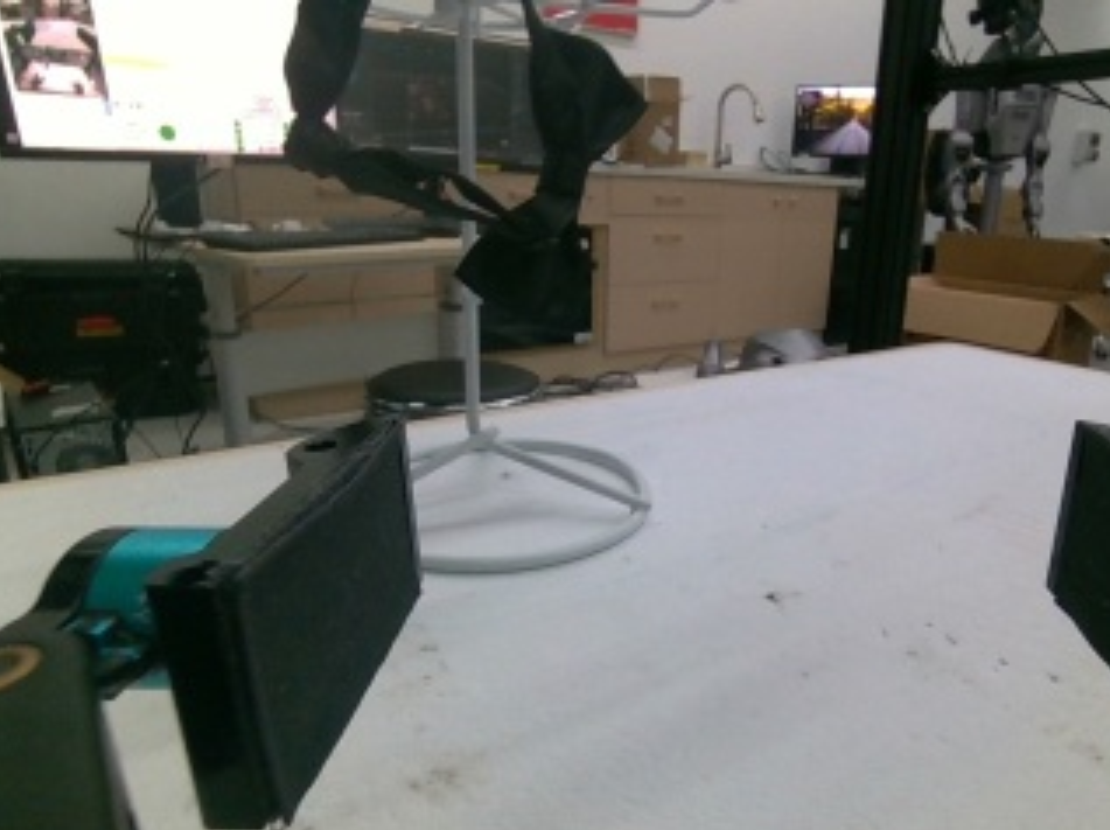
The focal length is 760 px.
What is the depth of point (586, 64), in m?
0.292
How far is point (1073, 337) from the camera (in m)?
2.085
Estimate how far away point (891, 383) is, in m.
0.568
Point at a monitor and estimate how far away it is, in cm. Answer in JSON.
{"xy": [831, 110], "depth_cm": 392.3}
